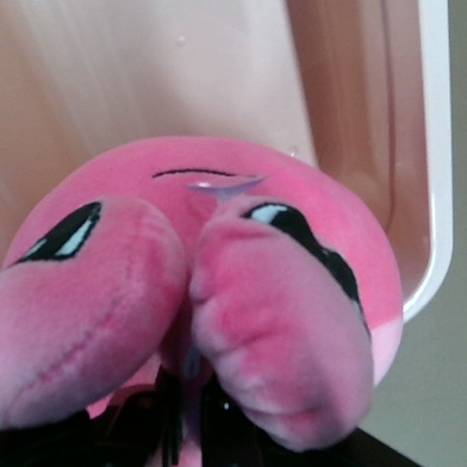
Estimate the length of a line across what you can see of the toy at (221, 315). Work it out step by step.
Real size ~ 14.7 cm
Edges: (9, 250), (388, 366)
Size in the image = sqrt((388 - 9)**2 + (366 - 250)**2) = 396 px
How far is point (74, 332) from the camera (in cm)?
8.9
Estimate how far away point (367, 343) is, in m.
0.10
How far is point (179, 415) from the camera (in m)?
0.13
